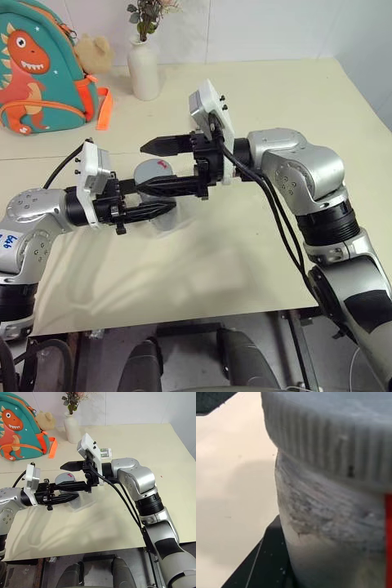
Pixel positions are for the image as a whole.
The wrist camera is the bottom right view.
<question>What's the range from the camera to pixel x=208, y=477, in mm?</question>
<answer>I'd say 371 mm.</answer>
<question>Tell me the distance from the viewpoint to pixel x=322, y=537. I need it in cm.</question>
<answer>Looks like 5.6 cm.</answer>
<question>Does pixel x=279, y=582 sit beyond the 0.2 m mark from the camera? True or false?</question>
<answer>false</answer>
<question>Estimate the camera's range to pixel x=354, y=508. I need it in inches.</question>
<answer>Roughly 2.1 in from the viewpoint.</answer>
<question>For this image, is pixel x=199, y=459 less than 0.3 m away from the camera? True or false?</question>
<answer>false</answer>
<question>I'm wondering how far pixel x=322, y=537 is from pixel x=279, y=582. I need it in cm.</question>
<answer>It comes to 1.5 cm.</answer>
